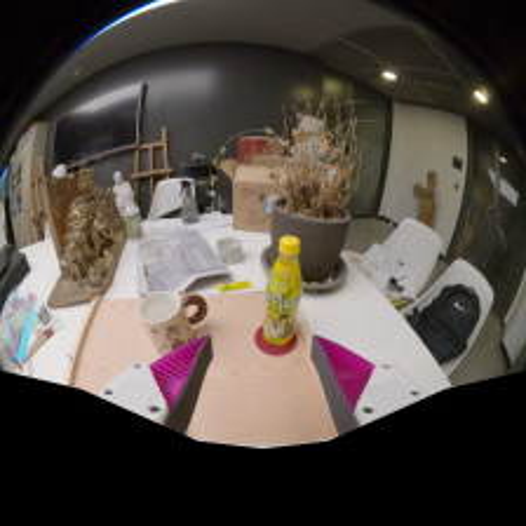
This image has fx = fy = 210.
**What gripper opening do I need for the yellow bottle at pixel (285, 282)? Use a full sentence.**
Width-wise, the yellow bottle at pixel (285, 282) comes in at 5.4 cm.

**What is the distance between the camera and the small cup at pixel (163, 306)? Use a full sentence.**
The small cup at pixel (163, 306) is at a depth of 36.6 cm.

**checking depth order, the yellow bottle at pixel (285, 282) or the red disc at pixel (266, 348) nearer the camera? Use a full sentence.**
In this photo, of the yellow bottle at pixel (285, 282) and the red disc at pixel (266, 348), the one closer to the camera is the yellow bottle.

